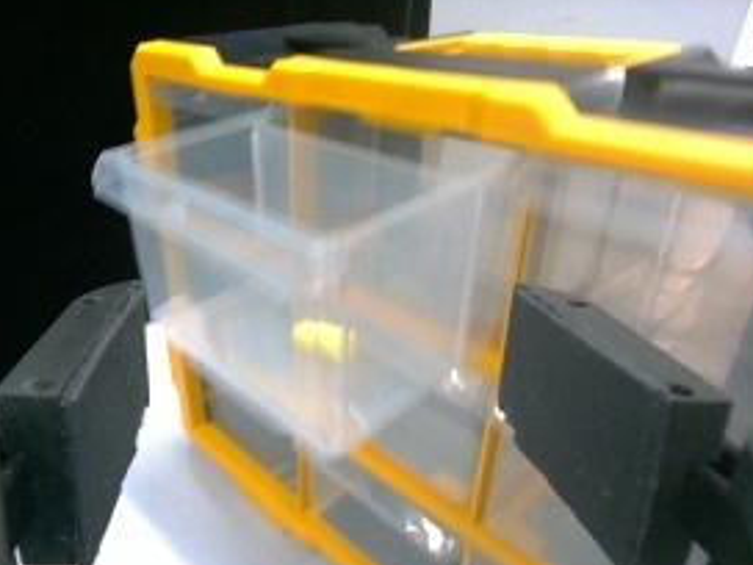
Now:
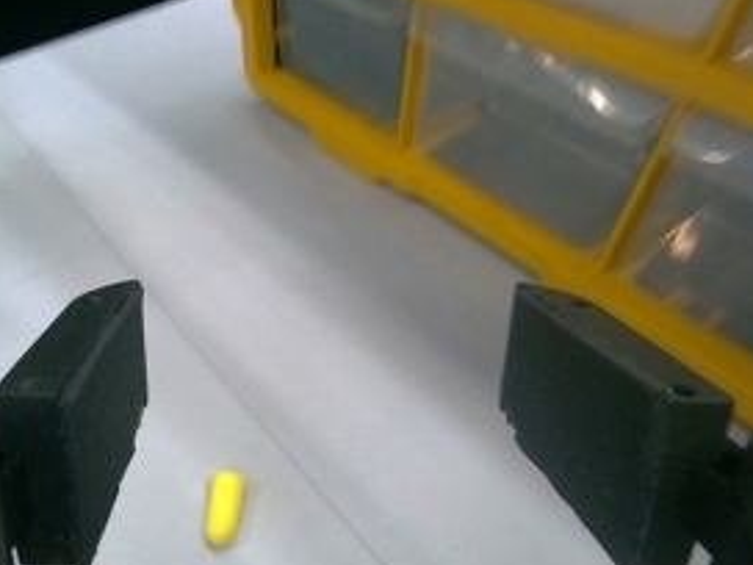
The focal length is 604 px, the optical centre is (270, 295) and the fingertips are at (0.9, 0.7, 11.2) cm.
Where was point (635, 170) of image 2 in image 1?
out of view
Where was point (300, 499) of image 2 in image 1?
out of view
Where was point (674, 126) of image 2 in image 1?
[465, 561]
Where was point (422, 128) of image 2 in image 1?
[314, 493]
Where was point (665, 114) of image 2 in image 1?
[459, 551]
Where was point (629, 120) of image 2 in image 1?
[439, 549]
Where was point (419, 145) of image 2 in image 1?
[314, 507]
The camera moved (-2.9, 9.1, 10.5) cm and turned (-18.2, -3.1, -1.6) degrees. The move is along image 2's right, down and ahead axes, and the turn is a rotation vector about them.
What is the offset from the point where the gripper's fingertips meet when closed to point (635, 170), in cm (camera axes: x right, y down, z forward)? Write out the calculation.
Same point in image 1: out of view, so can't triangulate
Depth ≈ 22.6 cm
Right of the camera = (x - centre x) · depth / focal length = (635 - 270) · 22.6 / 604 = 13.7 cm
Down from the camera = (y - centre y) · depth / focal length = (170 - 295) · 22.6 / 604 = -4.7 cm
From the fingertips = (right, down, depth) - fingertips = (13.7, -4.7, 22.6) - (0.9, 0.7, 11.2) = (12.8, -5.4, 11.4) cm
Between the fingers? no
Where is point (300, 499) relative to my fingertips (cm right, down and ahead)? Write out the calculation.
Same point in image 1: out of view, so can't triangulate
Depth ≈ 22.6 cm
Right of the camera = (x - centre x) · depth / focal length = (300 - 270) · 22.6 / 604 = 1.1 cm
Down from the camera = (y - centre y) · depth / focal length = (499 - 295) · 22.6 / 604 = 7.6 cm
From the fingertips = (right, down, depth) - fingertips = (1.1, 7.6, 22.6) - (0.9, 0.7, 11.2) = (0.2, 6.9, 11.4) cm
Between the fingers? no
